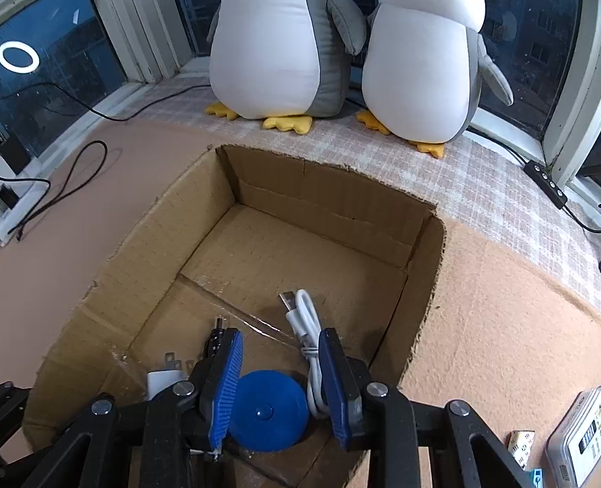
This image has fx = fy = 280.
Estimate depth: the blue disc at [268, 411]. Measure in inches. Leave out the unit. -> 5.3
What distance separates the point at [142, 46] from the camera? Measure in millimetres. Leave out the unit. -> 387
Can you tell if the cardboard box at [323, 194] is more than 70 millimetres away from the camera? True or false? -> true
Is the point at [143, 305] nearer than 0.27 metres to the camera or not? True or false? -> true
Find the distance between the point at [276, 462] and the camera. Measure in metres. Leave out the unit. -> 0.126
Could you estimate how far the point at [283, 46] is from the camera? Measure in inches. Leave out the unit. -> 9.1
